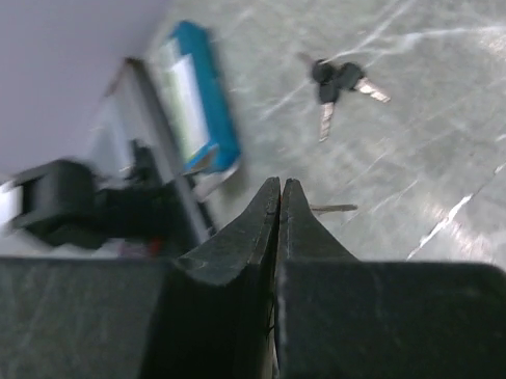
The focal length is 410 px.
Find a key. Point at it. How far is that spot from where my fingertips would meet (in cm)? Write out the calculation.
Where the fingertips would meet: pixel (283, 186), depth: about 14.9 cm
Key: pixel (328, 90), depth: about 34.6 cm
Ahead = object depth - fingertip depth = 34.6 - 14.9 = 19.7 cm
Right of the fingertips: about 3.1 cm
Down from the fingertips: about -5.7 cm
Distance = sqrt(ahead^2 + right^2 + down^2) = sqrt(19.7^2 + 3.1^2 + (-5.7)^2) = 20.7 cm
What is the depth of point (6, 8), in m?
0.54
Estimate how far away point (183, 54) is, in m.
0.46
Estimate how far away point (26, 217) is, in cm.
38.6
